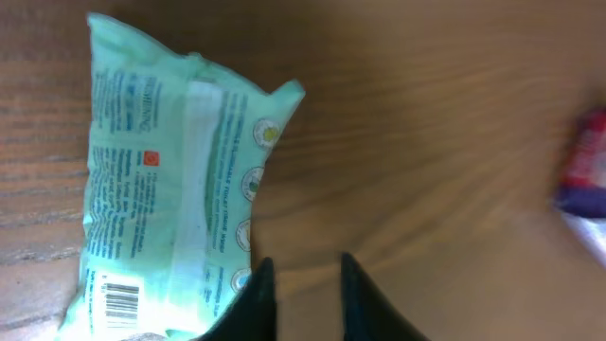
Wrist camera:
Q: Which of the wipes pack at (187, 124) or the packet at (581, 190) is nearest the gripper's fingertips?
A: the wipes pack
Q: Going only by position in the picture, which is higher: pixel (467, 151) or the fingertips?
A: pixel (467, 151)
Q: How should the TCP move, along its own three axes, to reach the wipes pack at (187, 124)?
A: left by 4.1 cm, then up by 3.9 cm, then forward by 3.6 cm
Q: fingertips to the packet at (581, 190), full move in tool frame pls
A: right by 24.9 cm, then down by 5.9 cm, then forward by 16.8 cm
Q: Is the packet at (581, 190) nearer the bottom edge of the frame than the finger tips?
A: no
